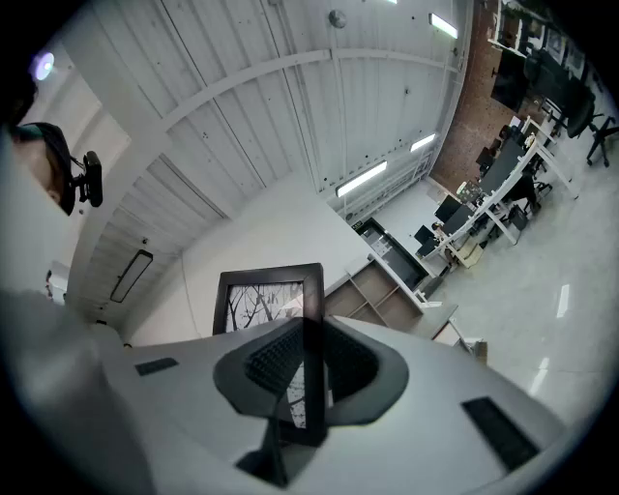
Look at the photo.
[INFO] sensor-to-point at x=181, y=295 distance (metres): 1.38
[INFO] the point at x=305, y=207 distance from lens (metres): 1.55
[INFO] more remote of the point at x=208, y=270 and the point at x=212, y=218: point at x=212, y=218
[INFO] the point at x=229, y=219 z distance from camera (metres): 1.71
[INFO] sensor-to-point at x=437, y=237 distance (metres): 2.64
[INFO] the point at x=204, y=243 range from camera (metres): 1.64
